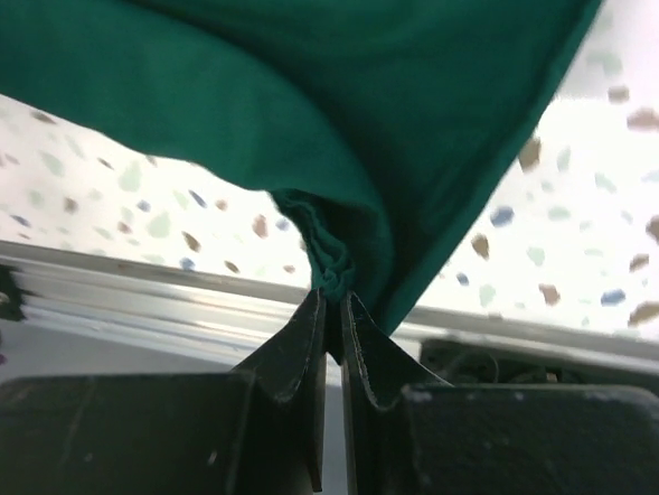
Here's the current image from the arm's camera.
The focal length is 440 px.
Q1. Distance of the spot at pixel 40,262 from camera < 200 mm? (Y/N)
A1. N.

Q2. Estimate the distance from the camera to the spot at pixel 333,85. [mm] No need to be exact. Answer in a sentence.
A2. From the viewpoint of this photo, the spot at pixel 333,85 is 251 mm away.

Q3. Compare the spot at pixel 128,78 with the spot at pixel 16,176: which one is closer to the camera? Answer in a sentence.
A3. In this photo, of the spot at pixel 128,78 and the spot at pixel 16,176, the one closer to the camera is the spot at pixel 128,78.

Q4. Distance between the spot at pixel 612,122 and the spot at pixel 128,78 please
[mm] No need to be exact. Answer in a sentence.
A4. The spot at pixel 612,122 and the spot at pixel 128,78 are 287 mm apart.

